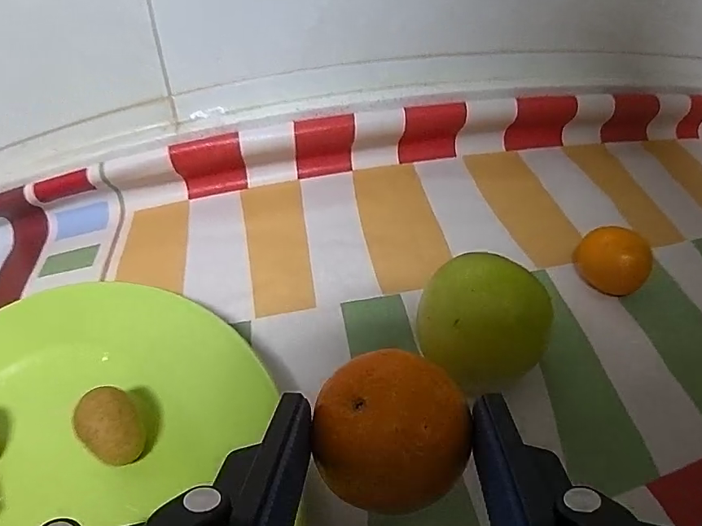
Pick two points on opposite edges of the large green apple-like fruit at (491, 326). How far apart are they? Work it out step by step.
Actual span: about 4.9 cm
Opposite edges: (433, 275), (535, 365)
Span in pixels = sqrt((535 - 433)^2 + (365 - 275)^2) = 136 px
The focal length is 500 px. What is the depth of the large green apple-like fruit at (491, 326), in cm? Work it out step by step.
Distance = focal length * actual span / span in pixels = 500 * 4.9 / 136 = 18.0 cm
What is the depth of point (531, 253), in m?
0.24
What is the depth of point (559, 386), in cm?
18.6
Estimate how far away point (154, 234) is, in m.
0.27
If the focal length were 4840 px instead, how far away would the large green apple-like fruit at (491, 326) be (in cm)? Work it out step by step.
Distance = focal length * actual span / span in pixels = 4840 * 4.9 / 136 = 174.4 cm
